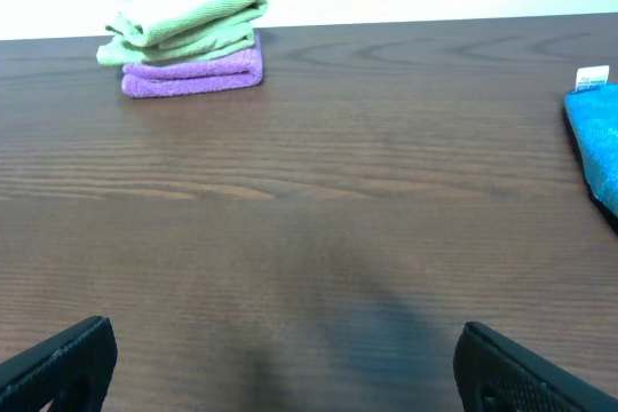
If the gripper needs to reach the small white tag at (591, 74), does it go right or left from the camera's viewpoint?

right

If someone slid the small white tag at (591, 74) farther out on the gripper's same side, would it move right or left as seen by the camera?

right

